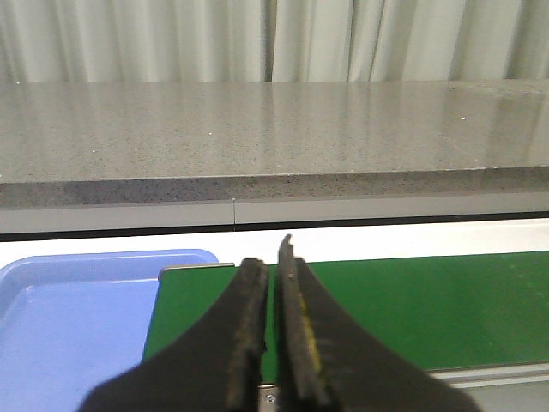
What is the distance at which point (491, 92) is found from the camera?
107.5 centimetres

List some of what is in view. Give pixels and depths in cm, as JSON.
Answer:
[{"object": "blue tray", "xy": [77, 318], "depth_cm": 47.6}]

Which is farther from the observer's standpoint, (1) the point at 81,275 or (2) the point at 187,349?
(1) the point at 81,275

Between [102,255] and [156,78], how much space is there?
0.70 meters

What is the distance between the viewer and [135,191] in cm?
59.9

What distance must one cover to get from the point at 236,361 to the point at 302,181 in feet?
1.81

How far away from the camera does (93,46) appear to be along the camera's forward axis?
107.7 centimetres

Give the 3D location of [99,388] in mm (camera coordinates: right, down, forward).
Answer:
(-25, 29, 60)

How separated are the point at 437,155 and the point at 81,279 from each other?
21.73 inches

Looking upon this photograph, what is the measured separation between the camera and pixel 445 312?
391mm

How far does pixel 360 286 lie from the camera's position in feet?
1.40

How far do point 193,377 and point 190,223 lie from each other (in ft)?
1.92

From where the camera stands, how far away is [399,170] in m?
0.63

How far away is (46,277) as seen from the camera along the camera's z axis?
1.718 feet

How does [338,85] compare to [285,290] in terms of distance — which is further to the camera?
[338,85]

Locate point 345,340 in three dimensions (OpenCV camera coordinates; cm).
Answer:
(1.2, 2.7, 7.4)

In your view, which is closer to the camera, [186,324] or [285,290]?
[285,290]

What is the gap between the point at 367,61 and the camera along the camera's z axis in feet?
3.75
